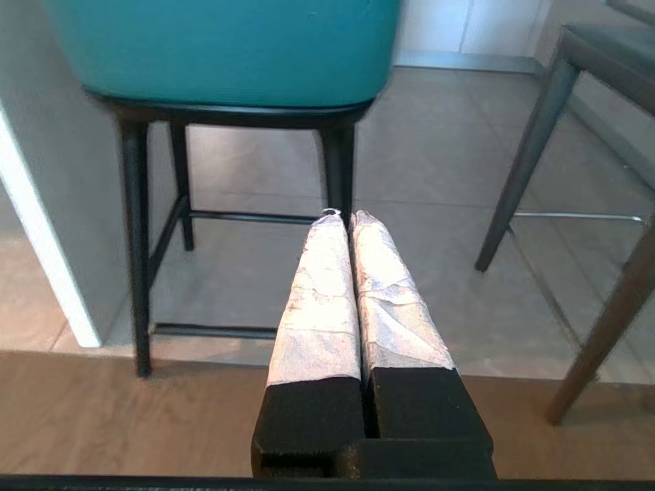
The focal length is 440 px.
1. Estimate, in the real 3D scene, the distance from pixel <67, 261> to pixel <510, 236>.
1.09 meters
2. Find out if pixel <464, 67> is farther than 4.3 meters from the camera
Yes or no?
No
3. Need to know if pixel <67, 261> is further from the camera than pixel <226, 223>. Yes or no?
No
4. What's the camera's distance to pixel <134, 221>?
0.63 meters
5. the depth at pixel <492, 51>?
2.25 meters
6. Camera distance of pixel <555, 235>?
1.27 meters
